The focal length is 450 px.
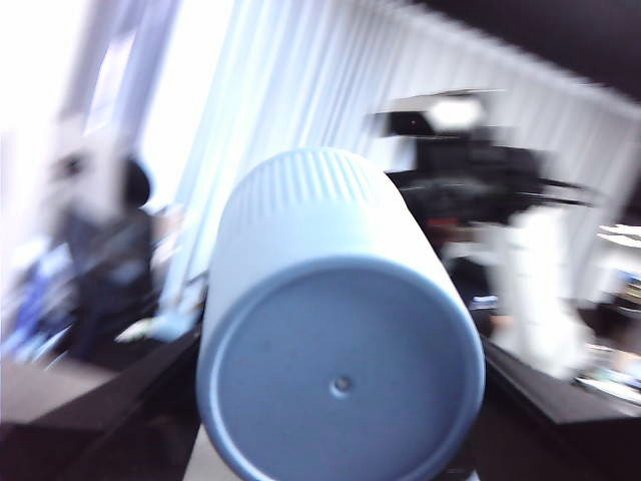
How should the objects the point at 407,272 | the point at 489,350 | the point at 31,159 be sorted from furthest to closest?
the point at 31,159
the point at 489,350
the point at 407,272

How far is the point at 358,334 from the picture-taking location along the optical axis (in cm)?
8.9

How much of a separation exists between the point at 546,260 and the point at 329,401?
1.213ft

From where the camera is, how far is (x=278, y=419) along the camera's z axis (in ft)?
0.297

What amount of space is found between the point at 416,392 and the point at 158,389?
5.3 centimetres

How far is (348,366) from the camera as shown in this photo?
0.091m

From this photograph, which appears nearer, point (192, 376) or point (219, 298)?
point (219, 298)

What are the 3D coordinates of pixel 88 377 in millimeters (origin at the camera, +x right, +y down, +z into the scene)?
(-458, 261, 874)

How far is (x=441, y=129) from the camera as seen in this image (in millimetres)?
371

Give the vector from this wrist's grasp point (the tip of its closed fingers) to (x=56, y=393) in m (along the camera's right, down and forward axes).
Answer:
(-0.471, 0.237, 0.659)

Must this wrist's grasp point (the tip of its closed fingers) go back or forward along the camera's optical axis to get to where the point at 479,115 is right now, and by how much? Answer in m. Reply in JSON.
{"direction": "forward", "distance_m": 0.245}

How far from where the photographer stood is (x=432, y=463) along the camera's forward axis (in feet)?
0.312

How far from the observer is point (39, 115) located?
123.7 centimetres

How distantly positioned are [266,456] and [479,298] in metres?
0.376

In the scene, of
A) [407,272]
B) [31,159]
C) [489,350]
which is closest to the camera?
[407,272]

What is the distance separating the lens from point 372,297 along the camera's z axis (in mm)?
87

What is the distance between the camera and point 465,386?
3.67 inches

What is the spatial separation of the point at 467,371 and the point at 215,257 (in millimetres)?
61

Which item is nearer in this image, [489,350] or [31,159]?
[489,350]

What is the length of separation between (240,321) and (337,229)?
2.6cm

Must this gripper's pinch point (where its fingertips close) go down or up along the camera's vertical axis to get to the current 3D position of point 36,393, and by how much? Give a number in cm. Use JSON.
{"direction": "down", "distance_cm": 23.1}

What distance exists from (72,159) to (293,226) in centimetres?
125.4

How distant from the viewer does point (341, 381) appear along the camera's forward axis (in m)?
0.091

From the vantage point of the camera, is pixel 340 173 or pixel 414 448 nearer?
pixel 414 448

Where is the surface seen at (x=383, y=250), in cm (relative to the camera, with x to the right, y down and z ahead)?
(1.0, 0.2, 8.7)

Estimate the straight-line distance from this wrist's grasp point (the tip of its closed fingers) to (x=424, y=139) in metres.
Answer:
0.277

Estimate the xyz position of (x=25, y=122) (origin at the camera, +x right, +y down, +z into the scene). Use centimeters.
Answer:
(-78.4, -30.7, 118.3)
